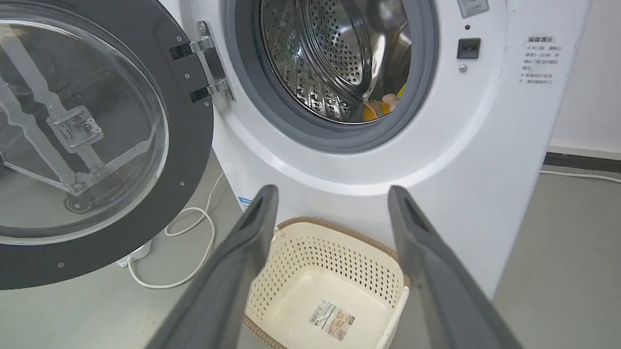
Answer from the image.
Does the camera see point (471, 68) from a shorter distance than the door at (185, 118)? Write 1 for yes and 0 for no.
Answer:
1
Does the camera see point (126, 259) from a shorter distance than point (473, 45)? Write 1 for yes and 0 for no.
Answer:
0
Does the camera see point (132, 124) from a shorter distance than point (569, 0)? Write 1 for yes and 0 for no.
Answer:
0
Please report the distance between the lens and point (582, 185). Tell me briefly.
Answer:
The camera is separated from point (582, 185) by 28 inches.
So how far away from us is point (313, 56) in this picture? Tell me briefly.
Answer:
Measured from the camera, point (313, 56) is 29 inches away.
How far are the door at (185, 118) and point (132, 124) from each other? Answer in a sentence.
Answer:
Measured point to point, the door at (185, 118) and point (132, 124) are 3 inches apart.
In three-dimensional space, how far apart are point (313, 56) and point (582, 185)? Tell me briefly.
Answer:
Between point (313, 56) and point (582, 185), the distance is 32 inches.
